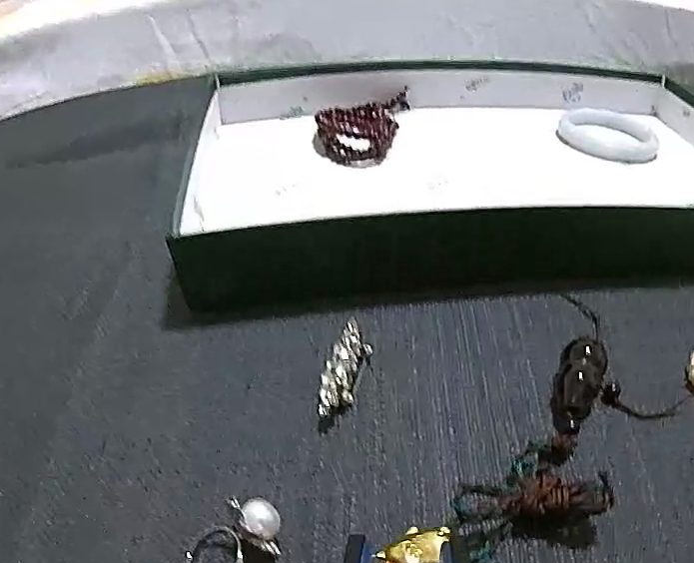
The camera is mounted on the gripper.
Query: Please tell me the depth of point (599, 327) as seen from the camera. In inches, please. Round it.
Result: 9
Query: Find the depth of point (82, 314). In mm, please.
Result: 246
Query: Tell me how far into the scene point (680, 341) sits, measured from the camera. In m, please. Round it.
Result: 0.22
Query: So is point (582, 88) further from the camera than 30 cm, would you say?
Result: Yep.
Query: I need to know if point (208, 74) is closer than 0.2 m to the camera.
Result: Nope.
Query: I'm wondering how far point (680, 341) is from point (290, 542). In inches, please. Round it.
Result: 7
